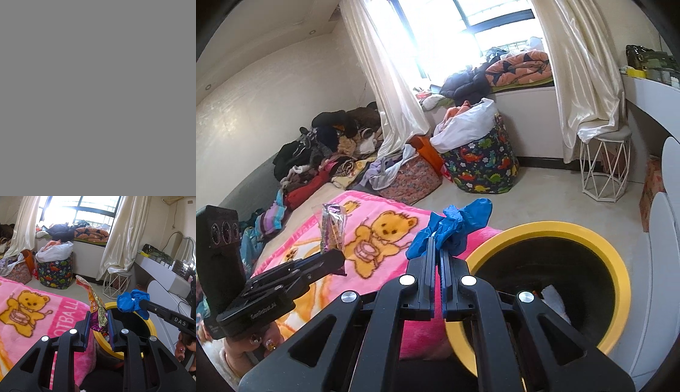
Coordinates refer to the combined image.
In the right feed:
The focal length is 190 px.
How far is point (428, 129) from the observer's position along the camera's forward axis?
68.09 inches

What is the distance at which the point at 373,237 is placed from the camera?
469mm

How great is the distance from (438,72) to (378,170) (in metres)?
1.613

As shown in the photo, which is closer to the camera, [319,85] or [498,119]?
[498,119]

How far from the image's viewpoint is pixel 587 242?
21.8cm

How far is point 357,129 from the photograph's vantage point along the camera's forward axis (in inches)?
65.14

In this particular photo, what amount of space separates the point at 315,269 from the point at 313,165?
1828mm

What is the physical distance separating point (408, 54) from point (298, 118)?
1.749 metres

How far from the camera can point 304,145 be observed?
150.3 centimetres

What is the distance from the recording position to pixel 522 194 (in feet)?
3.848

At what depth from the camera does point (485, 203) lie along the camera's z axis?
0.139 m

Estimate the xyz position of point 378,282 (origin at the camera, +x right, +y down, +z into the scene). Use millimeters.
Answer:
(-121, 175, 339)

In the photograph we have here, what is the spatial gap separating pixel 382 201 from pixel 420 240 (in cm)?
52.8

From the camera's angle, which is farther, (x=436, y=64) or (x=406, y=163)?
(x=436, y=64)

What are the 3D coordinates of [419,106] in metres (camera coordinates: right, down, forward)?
(-0.169, -0.873, 1.617)

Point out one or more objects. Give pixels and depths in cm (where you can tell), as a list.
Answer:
- yellow-rimmed bin [619,272]
- blue glove [453,226]: 11.9 cm

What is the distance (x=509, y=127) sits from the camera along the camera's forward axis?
1.302 metres
